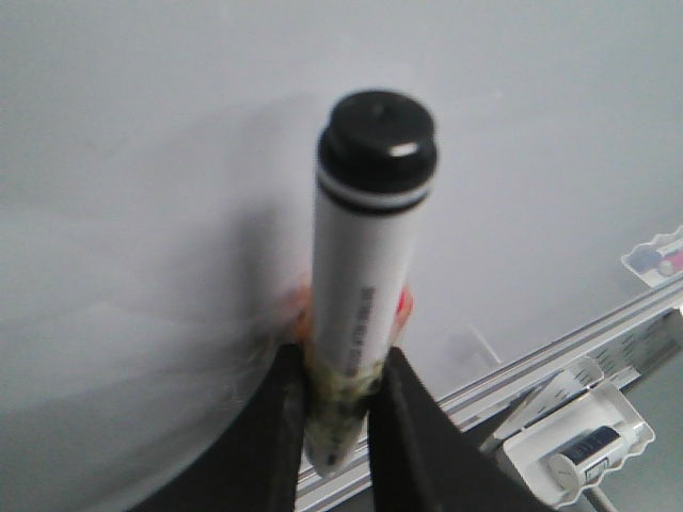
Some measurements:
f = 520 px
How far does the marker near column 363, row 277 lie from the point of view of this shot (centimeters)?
About 7.4 cm.

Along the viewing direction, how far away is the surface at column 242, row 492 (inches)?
About 2.5 in.

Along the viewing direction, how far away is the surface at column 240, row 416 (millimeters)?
About 83 mm.

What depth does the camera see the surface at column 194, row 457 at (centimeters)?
About 13.8 cm.

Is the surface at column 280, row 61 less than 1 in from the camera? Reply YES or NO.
NO.

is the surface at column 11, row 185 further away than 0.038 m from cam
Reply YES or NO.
YES.

